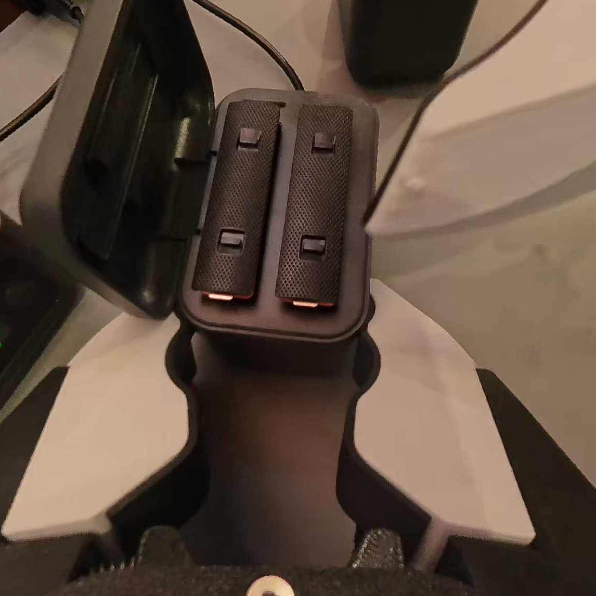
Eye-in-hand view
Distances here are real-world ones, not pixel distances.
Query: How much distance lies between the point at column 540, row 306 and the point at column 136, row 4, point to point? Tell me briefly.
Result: 0.151 m
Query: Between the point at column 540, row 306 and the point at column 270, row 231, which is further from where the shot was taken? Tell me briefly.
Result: The point at column 540, row 306 sits farther back.
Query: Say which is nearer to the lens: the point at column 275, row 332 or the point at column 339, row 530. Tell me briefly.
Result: Pretty sure it's the point at column 275, row 332.
